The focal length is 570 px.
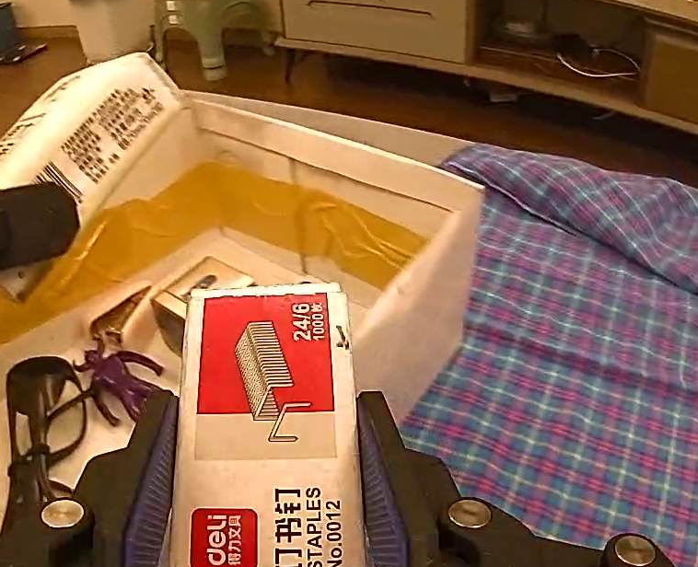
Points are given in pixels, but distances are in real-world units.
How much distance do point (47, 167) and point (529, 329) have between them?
1.045ft

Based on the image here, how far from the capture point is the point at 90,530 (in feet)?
0.233

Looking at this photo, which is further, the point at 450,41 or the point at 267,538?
the point at 450,41

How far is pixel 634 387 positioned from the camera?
327mm

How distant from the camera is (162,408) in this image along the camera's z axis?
106 mm

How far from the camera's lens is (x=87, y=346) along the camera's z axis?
14.30 inches

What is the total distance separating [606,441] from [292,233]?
249 mm

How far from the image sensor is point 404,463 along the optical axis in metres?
0.094

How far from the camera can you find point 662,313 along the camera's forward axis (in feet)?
1.196

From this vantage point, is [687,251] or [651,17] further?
[651,17]

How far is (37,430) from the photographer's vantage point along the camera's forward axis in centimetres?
27.5

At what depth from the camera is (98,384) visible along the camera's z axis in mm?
324

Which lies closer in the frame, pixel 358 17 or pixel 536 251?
pixel 536 251

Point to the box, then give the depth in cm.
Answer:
[440, 271], 26.0 cm

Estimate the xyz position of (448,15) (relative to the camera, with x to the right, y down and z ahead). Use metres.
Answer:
(0.289, -0.713, 1.392)

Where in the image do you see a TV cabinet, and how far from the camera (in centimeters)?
(540,21), 154.1 centimeters

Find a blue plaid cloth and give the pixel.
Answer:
(679,372)

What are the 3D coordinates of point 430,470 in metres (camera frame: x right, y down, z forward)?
(0.015, 0.032, 0.093)

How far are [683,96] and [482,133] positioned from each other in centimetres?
59.3

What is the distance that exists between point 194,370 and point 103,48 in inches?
94.01
